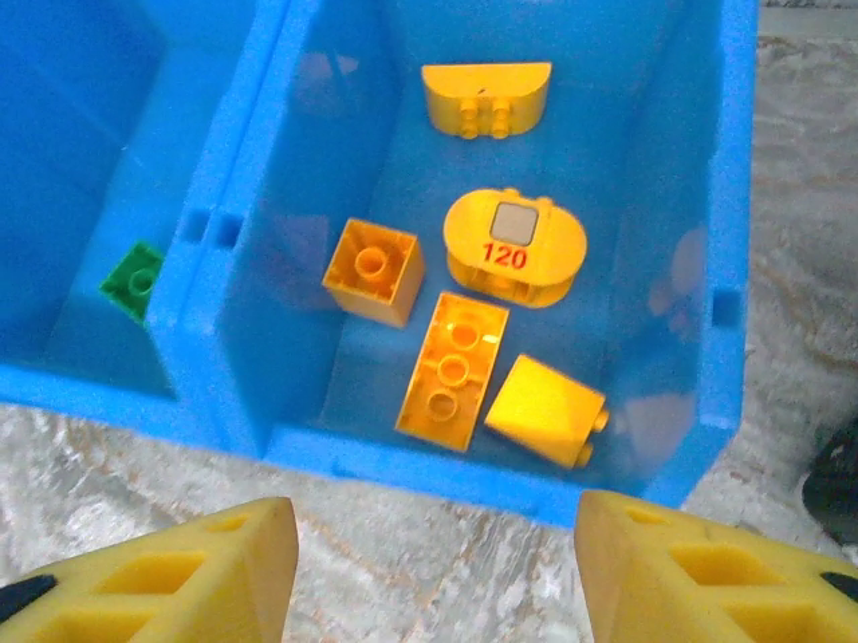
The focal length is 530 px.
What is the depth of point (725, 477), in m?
0.228
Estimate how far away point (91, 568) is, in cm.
6.6
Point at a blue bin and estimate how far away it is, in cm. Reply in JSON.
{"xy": [314, 137], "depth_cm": 19.2}
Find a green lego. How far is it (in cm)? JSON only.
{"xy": [129, 284], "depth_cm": 25.7}
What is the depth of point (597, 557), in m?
0.083
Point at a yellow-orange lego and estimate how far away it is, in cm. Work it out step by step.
Pixel: (453, 367)
Endpoints: (430, 441), (475, 300)
Span in pixels = sqrt((475 - 430)^2 + (441 - 300)^2) = 148 px
True span ≈ 6.4 cm
Depth = focal length * true span / span in pixels = 530 * 6.4 / 148 = 22.9 cm
